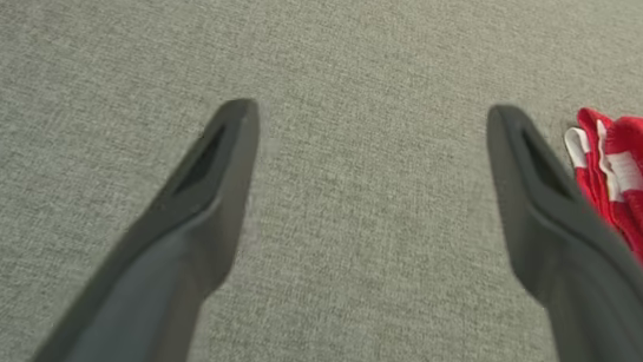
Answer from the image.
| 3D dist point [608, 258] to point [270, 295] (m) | 0.132 |
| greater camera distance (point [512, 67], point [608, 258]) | point [512, 67] |
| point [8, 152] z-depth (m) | 0.195 |
